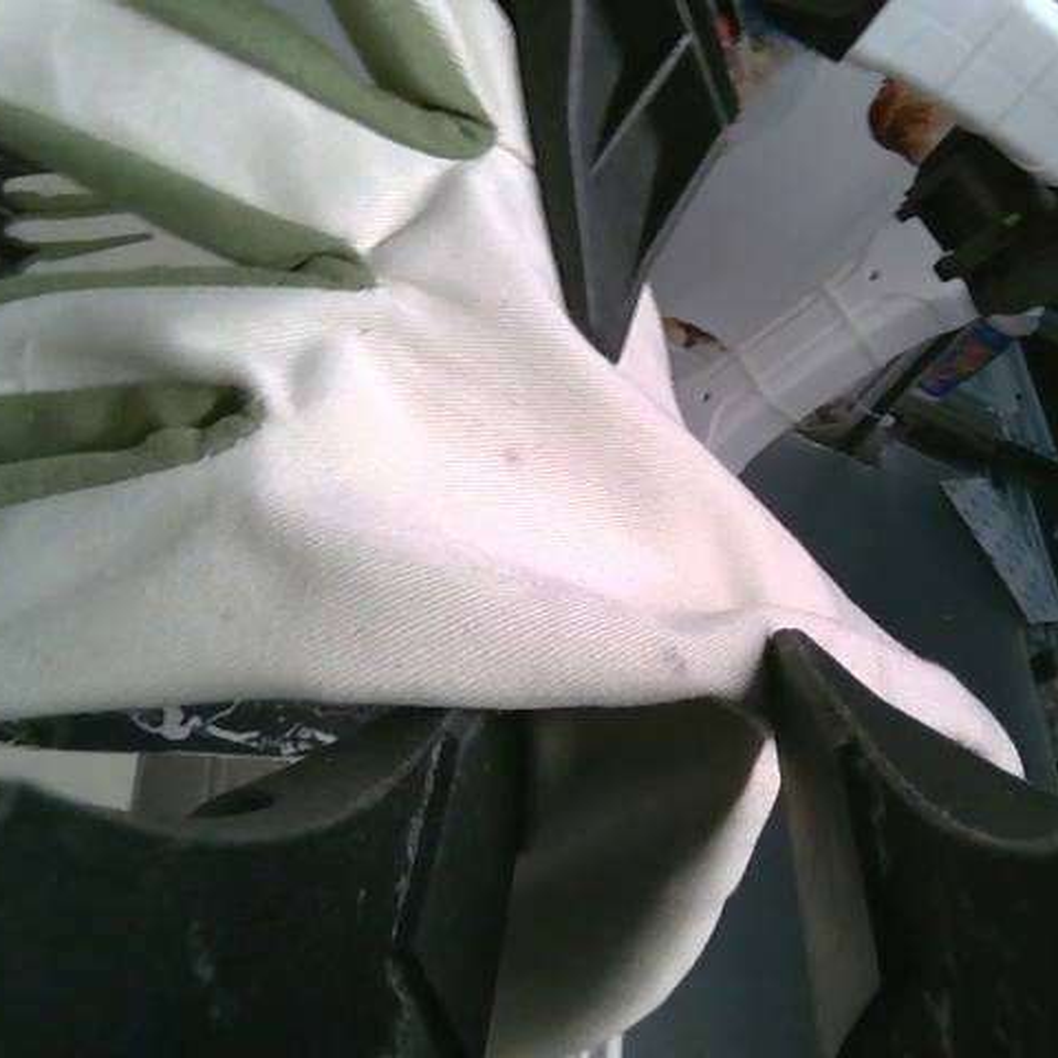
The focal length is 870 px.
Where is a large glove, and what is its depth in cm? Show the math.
Location: (305, 446)
Edges: (17, 716), (572, 328)
Span in the image = sqrt((572 - 17)^2 + (716 - 328)^2) = 677 px
Physical span ≈ 9.2 cm
Distance from the camera = focal length * physical span / span in the image = 870 * 9.2 / 677 = 11.8 cm
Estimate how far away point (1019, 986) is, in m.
0.055
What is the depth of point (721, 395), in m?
0.520
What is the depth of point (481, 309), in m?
0.140
